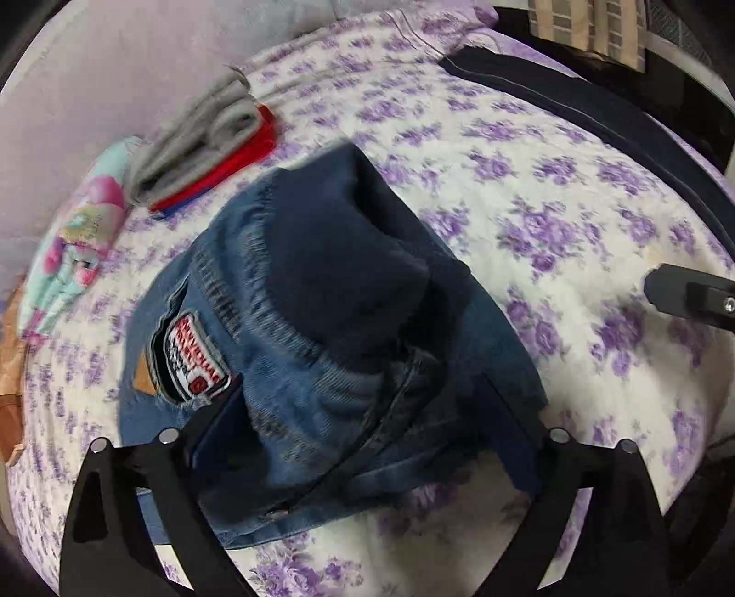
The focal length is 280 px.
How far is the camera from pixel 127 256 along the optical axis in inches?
12.16

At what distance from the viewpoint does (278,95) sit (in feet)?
1.47

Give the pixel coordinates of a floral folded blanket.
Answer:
[77, 248]

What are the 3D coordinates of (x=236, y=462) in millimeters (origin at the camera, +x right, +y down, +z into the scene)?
(-47, 59, 84)

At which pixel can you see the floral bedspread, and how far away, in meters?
[573, 220], 0.174 meters

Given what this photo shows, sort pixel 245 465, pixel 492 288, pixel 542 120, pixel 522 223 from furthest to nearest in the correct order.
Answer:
pixel 542 120
pixel 522 223
pixel 492 288
pixel 245 465

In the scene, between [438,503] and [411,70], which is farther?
[411,70]

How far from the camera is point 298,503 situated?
0.09 m

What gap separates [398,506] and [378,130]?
14.39 inches

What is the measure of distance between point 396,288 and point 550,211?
176mm

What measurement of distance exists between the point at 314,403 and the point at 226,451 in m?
0.04

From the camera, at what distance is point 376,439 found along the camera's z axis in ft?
0.31

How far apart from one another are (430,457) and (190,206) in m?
0.40

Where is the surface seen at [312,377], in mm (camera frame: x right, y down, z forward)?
(-17, 25, 90)

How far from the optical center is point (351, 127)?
1.056 feet

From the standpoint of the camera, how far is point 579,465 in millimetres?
49

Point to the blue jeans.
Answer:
(285, 348)

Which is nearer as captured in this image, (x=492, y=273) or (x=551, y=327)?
(x=551, y=327)

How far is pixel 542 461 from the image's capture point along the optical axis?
58 millimetres

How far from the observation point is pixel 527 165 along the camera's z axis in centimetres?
22.0
